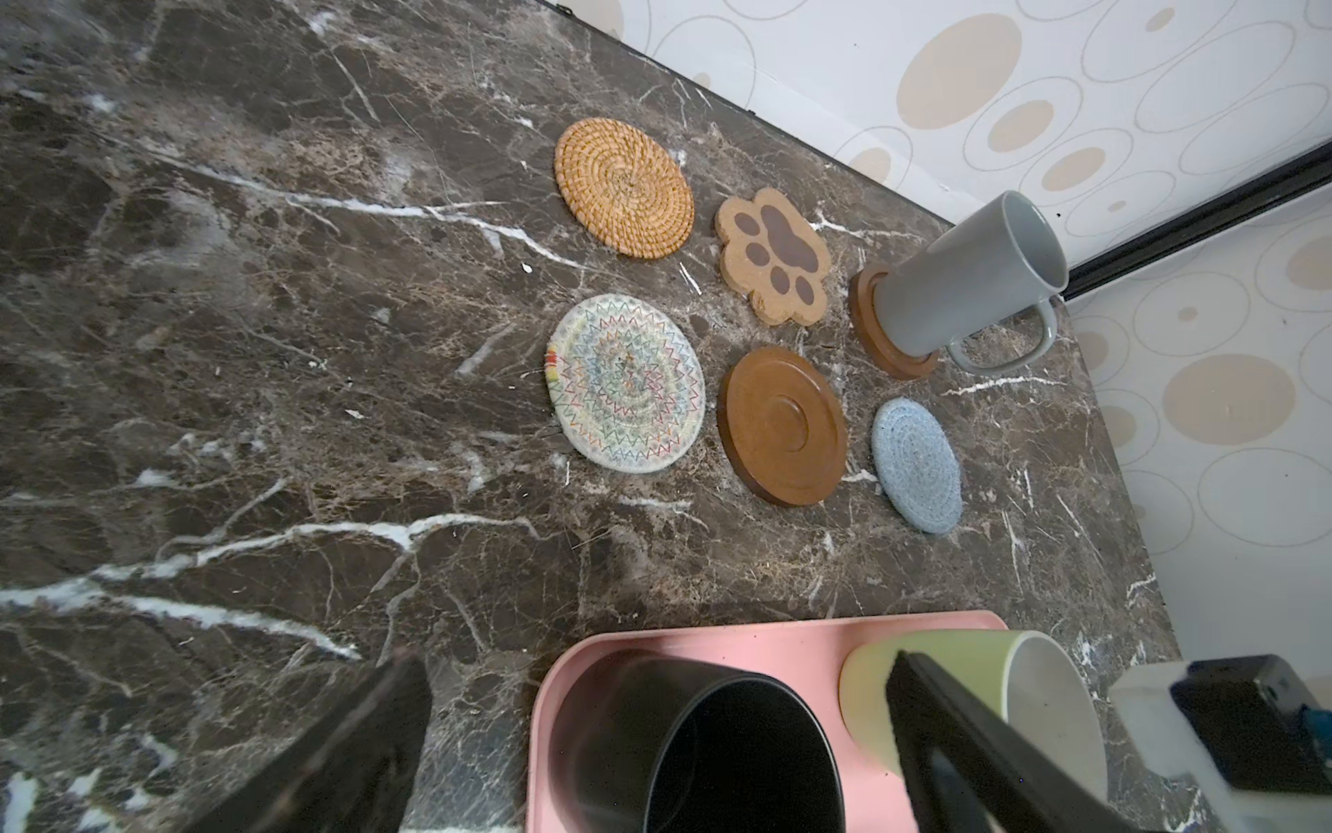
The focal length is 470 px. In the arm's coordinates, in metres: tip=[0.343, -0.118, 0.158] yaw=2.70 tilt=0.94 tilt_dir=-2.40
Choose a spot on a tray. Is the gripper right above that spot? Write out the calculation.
Tray: pixel (798, 652)
Spot straight below the gripper: (506, 649)
Error right in the image: about 0.173 m
Error up in the image: about -0.006 m
Image right, in the arm's axes = (cos(yaw), sin(yaw)) = (cos(2.70), sin(2.70)) = (-0.904, 0.427)
Image up, in the arm's axes = (-sin(yaw), cos(yaw)) = (-0.427, -0.904)
Move = error right * image right + error up * image up = 0.173 * (-0.904, 0.427) + (-0.006) * (-0.427, -0.904) = (-0.154, 0.079) m
Target = tip + move = (0.343, -0.118) + (-0.154, 0.079) = (0.189, -0.039) m
Distance to move = sqrt((-0.154)^2 + 0.079^2) = 0.173 m
Lined up (within 0.02 m)? 0.173 >= 0.02, so no
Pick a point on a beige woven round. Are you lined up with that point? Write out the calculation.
Beige woven round: pixel (626, 192)
Spot straight below the gripper: (506, 649)
Error right in the image: about 0.048 m
Error up in the image: about 0.271 m
Image right, in the arm's axes = (cos(yaw), sin(yaw)) = (cos(2.70), sin(2.70)) = (-0.904, 0.427)
Image up, in the arm's axes = (-sin(yaw), cos(yaw)) = (-0.427, -0.904)
Move = error right * image right + error up * image up = 0.048 * (-0.904, 0.427) + 0.271 * (-0.427, -0.904) = (-0.159, -0.224) m
Target = tip + move = (0.343, -0.118) + (-0.159, -0.224) = (0.184, -0.342) m
Distance to move = sqrt((-0.159)^2 + (-0.224)^2) = 0.275 m
Lined up (within 0.02 m)? 0.275 >= 0.02, so no
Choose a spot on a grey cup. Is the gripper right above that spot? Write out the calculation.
Grey cup: pixel (992, 270)
Spot straight below the gripper: (506, 649)
Error right in the image: about 0.294 m
Error up in the image: about 0.230 m
Image right, in the arm's axes = (cos(yaw), sin(yaw)) = (cos(2.70), sin(2.70)) = (-0.904, 0.427)
Image up, in the arm's axes = (-sin(yaw), cos(yaw)) = (-0.427, -0.904)
Move = error right * image right + error up * image up = 0.294 * (-0.904, 0.427) + 0.230 * (-0.427, -0.904) = (-0.364, -0.082) m
Target = tip + move = (0.343, -0.118) + (-0.364, -0.082) = (-0.021, -0.200) m
Distance to move = sqrt((-0.364)^2 + (-0.082)^2) = 0.373 m
Lined up (within 0.02 m)? 0.373 >= 0.02, so no
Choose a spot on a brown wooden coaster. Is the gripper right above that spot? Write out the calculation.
Brown wooden coaster: pixel (779, 409)
Spot straight below the gripper: (506, 649)
Error right in the image: about 0.171 m
Error up in the image: about 0.142 m
Image right, in the arm's axes = (cos(yaw), sin(yaw)) = (cos(2.70), sin(2.70)) = (-0.904, 0.427)
Image up, in the arm's axes = (-sin(yaw), cos(yaw)) = (-0.427, -0.904)
Move = error right * image right + error up * image up = 0.171 * (-0.904, 0.427) + 0.142 * (-0.427, -0.904) = (-0.215, -0.055) m
Target = tip + move = (0.343, -0.118) + (-0.215, -0.055) = (0.128, -0.173) m
Distance to move = sqrt((-0.215)^2 + (-0.055)^2) = 0.222 m
Lined up (within 0.02 m)? 0.222 >= 0.02, so no
